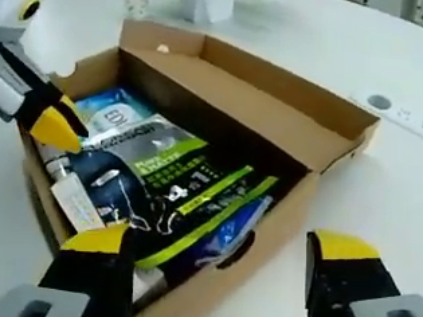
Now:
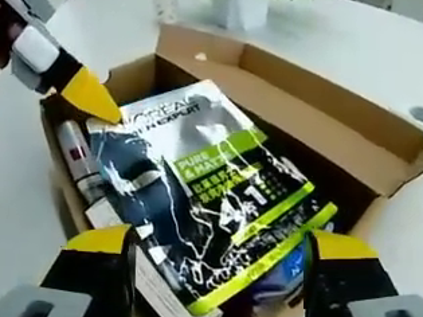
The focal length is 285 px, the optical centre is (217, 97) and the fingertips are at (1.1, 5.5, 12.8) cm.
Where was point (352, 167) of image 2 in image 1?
[290, 147]
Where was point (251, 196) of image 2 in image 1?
[197, 178]
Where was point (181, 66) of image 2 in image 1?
[143, 59]
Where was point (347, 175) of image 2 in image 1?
[284, 154]
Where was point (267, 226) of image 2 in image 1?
[211, 198]
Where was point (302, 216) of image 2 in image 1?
[245, 188]
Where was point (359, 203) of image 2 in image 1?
[292, 177]
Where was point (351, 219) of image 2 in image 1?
[283, 190]
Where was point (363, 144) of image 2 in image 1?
[313, 129]
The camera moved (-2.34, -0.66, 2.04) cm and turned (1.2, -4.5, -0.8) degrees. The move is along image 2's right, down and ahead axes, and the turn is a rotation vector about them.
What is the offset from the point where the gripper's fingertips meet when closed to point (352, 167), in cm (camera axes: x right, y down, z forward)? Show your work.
Same point in image 1: (290, 147)
Lens distortion: too large to triangulate
Estimated depth ≈ 17.6 cm
Right of the camera ≈ 9.2 cm
Down from the camera ≈ 4.8 cm
Offset = (right, down, depth) - fingertips = (9.2, 4.8, 17.6) - (1.1, 5.5, 12.8) = (8.1, -0.7, 4.8) cm
Would closing now pinch that exact spot? no
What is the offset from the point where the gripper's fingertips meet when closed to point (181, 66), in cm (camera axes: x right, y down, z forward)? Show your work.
Same point in image 1: (143, 59)
Lens distortion: too large to triangulate
Estimated depth ≈ 30.4 cm
Right of the camera = (x - centre x) * depth / focal length = (181 - 217) * 30.4 / 285 = -3.8 cm
Down from the camera = (y - centre y) * depth / focal length = (66 - 97) * 30.4 / 285 = -3.3 cm
Offset = (right, down, depth) - fingertips = (-3.8, -3.3, 30.4) - (1.1, 5.5, 12.8) = (-4.9, -8.8, 17.6) cm
Would closing now pinch that exact spot? no
